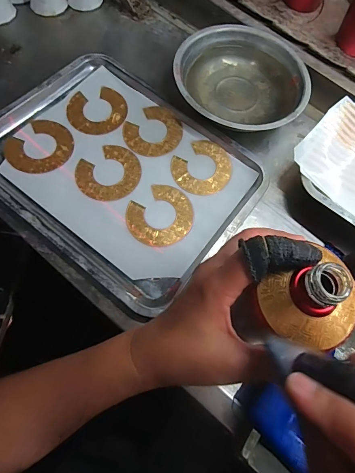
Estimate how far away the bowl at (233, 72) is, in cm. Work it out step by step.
Edges: (174, 78), (310, 78)
Real span ≈ 20.5 cm
Span in pixels = 310 − 174 = 136 px
Focal length ≈ 320 px
Depth = focal length × real span ÷ span in pixels = 320 × 20.5 ÷ 136 = 48.2 cm
